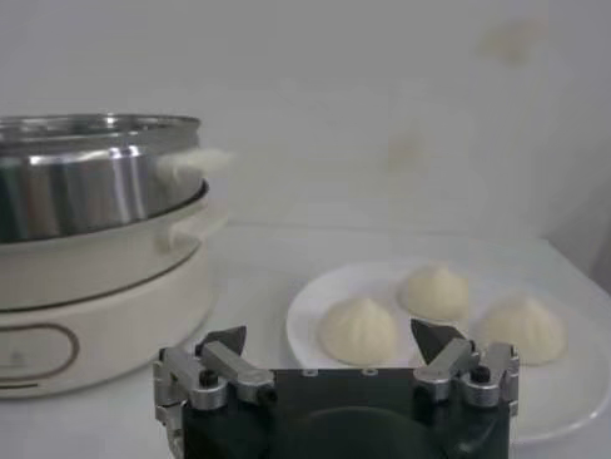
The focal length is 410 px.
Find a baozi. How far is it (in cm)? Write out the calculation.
Location: (361, 331)
Edges: (317, 332), (398, 332)
Apparent size = 398 - 317 = 81 px
Physical size ≈ 8.6 cm
Distance = focal length · physical size / apparent size = 410 · 8.6 / 81 = 43.5 cm
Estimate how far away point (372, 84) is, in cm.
68.0
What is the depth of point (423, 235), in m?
0.755
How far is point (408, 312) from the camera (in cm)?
50.0
